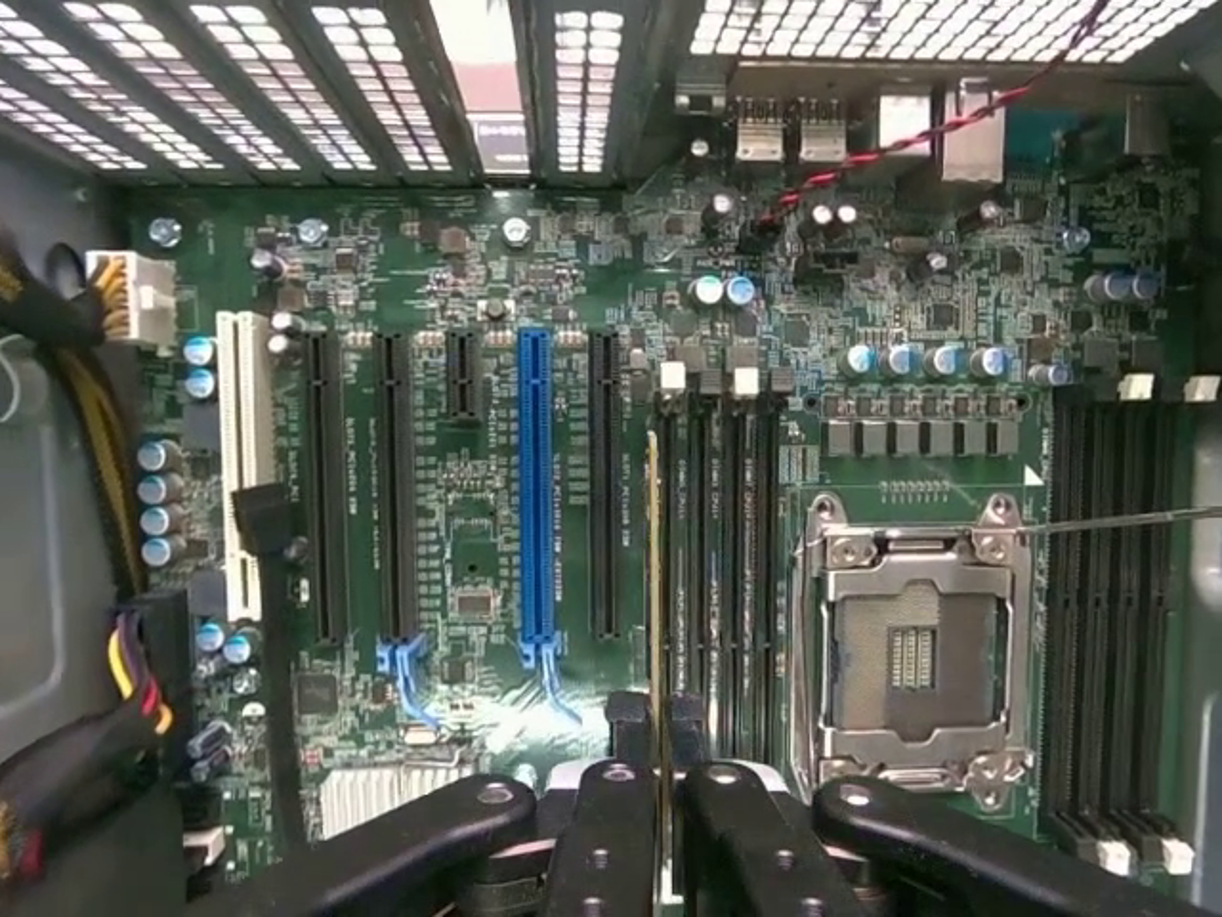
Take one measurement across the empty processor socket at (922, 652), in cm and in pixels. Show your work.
Actual size ≈ 7.6 cm
Opposite edges: (791, 651), (1028, 653)
Size in the image = √((1028 − 791)² + (653 − 651)²) = 237 px
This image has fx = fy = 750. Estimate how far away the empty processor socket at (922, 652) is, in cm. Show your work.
Distance = focal length × actual size / size in the image = 750 × 7.6 / 237 = 24.1 cm
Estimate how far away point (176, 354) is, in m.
0.217
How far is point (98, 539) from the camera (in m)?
0.209
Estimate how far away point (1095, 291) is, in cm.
22.8
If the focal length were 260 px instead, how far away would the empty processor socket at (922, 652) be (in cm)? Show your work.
Distance = focal length × actual size / size in the image = 260 × 7.6 / 237 = 8.3 cm
